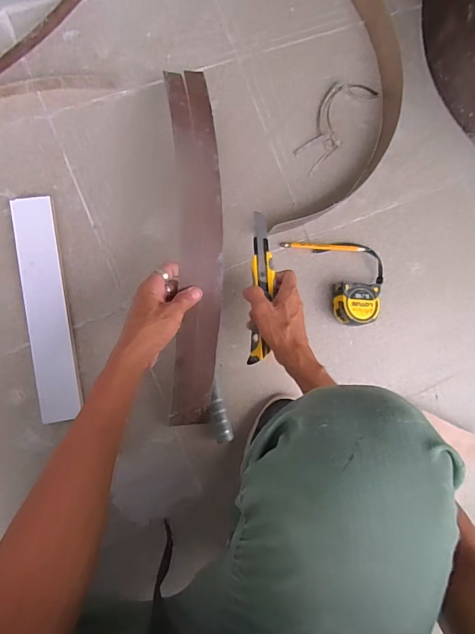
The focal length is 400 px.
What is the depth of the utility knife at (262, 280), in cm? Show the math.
Edge pixels: (262, 214), (255, 363)
Physical size across the line of sight: about 20.3 cm
Apparent size = sqrt((262 - 255)^2 + (363 - 214)^2) = 149 px
Distance = focal length * physical size / apparent size = 400 * 20.3 / 149 = 54.5 cm
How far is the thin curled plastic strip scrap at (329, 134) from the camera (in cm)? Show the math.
Edge pixels: (374, 90), (308, 174)
Physical size across the line of sight: about 17.5 cm
Apparent size = sqrt((374 - 308)^2 + (174 - 90)^2) = 107 px
Distance = focal length * physical size / apparent size = 400 * 17.5 / 107 = 65.4 cm
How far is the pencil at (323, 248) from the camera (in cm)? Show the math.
Edge pixels: (279, 245), (366, 249)
Physical size across the line of sight: about 13.7 cm
Apparent size = sqrt((366 - 279)^2 + (249 - 245)^2) = 87 px
Distance = focal length * physical size / apparent size = 400 * 13.7 / 87 = 63.0 cm
